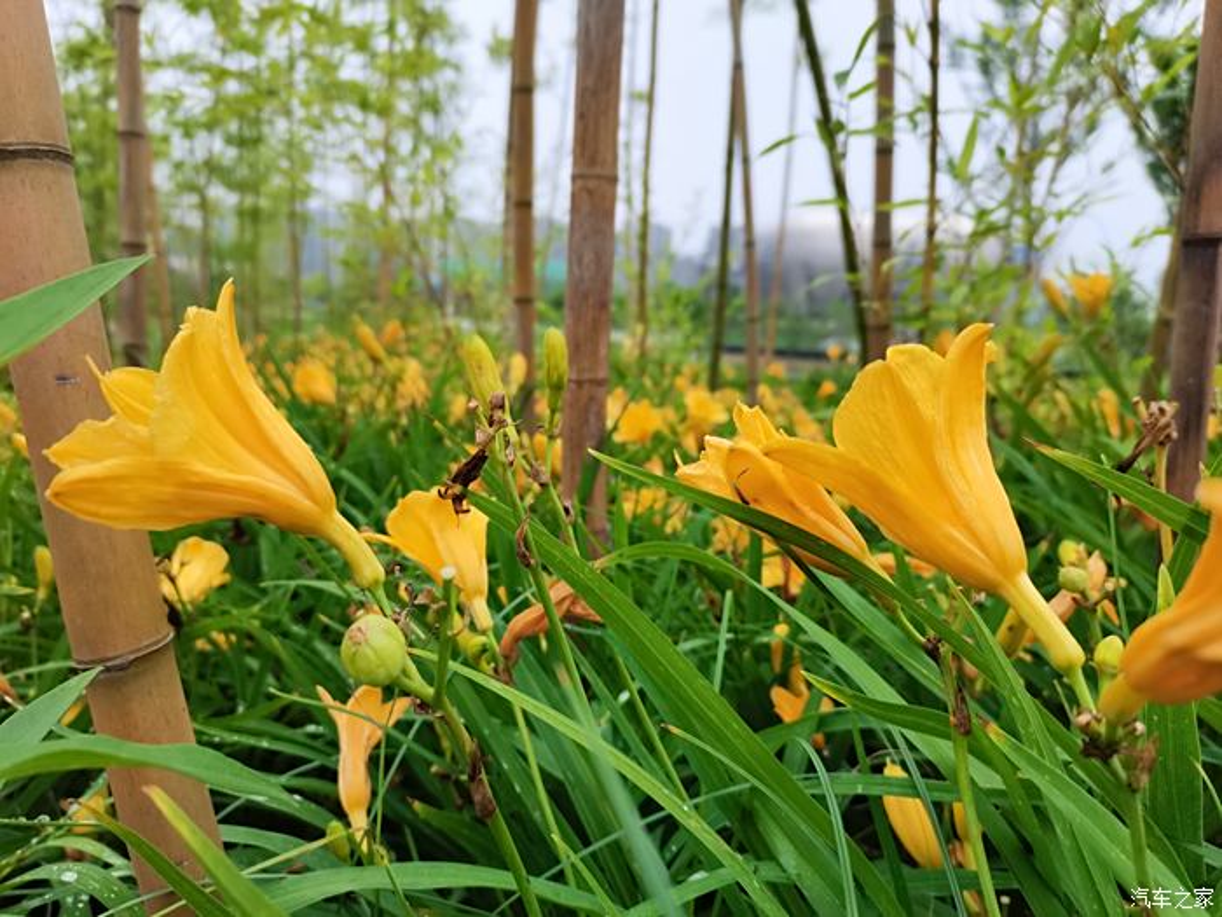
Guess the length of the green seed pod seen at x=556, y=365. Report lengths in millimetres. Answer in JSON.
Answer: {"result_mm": 23}
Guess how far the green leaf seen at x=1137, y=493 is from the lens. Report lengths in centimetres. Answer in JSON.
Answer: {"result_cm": 37}
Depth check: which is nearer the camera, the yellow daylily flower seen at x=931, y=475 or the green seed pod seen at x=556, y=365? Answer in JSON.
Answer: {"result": "yellow daylily flower"}
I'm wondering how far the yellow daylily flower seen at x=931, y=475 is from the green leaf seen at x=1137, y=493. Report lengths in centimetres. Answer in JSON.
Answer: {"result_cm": 7}
